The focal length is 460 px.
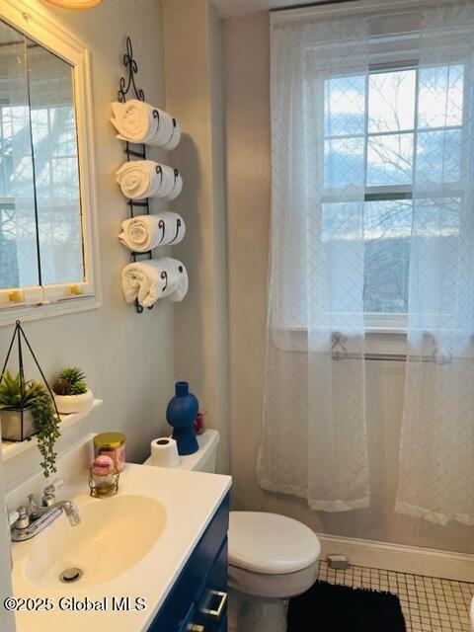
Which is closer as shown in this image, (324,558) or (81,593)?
(81,593)

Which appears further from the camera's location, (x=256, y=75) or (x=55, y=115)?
(x=256, y=75)

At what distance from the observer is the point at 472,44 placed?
174 centimetres

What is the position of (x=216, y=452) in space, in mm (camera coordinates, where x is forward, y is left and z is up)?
(2070, 91, -617)

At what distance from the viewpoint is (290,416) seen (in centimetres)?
213

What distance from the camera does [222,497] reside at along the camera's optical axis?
4.16ft

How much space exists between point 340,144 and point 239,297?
0.80m

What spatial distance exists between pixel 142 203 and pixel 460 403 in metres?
1.51

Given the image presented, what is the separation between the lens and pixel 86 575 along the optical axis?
1.11 meters

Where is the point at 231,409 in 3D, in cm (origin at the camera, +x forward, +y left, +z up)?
(225, 3, -46)

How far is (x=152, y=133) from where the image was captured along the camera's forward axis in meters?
1.55

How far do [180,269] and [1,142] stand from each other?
840 millimetres

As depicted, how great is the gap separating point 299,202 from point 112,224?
2.74 ft

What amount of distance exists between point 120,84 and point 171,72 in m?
0.44

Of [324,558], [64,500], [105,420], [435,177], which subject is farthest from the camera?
[324,558]

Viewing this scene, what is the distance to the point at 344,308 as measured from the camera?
197 cm

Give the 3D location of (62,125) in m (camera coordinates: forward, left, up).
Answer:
(1.27, 0.48, 0.53)

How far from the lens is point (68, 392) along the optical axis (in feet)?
4.02

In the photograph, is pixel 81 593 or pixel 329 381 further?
pixel 329 381

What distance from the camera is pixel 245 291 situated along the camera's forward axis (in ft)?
7.09

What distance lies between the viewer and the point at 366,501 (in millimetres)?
2061

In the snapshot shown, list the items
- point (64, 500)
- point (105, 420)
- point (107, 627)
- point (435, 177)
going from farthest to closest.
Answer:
point (435, 177) → point (105, 420) → point (64, 500) → point (107, 627)

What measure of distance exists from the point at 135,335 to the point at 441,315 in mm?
1226
